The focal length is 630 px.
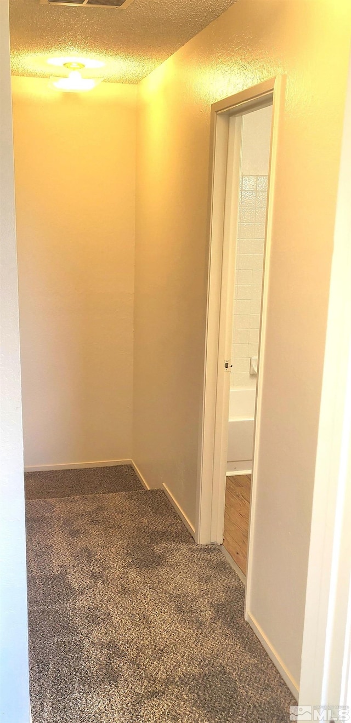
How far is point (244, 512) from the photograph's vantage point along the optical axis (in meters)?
3.79

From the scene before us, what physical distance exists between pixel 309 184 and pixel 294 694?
176 centimetres

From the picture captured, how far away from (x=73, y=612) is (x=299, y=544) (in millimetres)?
1082

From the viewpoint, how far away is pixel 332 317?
3.52 ft

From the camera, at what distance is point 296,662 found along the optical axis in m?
2.21

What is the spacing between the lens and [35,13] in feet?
9.38

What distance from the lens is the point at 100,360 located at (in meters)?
4.86

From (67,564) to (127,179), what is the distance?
9.37 ft

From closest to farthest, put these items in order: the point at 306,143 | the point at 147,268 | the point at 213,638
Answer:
the point at 306,143, the point at 213,638, the point at 147,268

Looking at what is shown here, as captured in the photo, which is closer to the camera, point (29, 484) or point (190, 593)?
point (190, 593)

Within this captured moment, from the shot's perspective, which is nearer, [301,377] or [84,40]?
[301,377]

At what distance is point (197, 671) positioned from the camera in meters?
2.35

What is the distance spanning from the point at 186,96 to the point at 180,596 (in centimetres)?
252

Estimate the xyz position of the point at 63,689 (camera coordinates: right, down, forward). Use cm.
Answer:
(-40, 117, 223)

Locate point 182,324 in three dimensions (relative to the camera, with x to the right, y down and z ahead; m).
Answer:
(0.04, -0.21, 3.52)

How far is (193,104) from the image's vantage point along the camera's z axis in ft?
10.5

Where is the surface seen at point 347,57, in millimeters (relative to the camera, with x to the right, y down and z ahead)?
(487, -862, 1775)

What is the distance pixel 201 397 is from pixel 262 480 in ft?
2.66

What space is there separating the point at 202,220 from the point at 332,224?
1326 mm

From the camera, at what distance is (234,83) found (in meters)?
2.68

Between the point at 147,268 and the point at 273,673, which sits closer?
the point at 273,673

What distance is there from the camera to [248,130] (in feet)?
15.1

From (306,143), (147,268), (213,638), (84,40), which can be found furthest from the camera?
(147,268)
